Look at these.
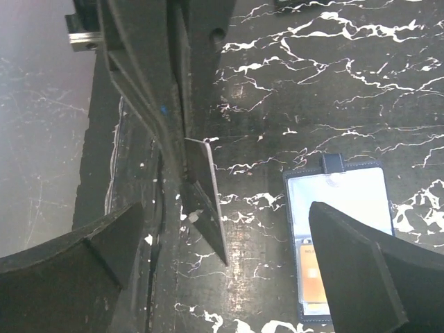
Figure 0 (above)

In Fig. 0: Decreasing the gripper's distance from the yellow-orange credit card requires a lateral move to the right.
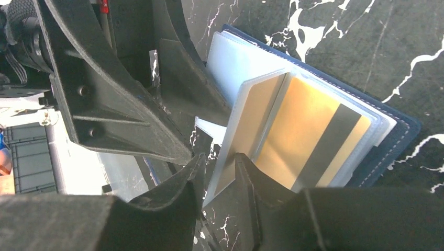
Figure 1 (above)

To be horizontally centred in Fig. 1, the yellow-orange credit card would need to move left.
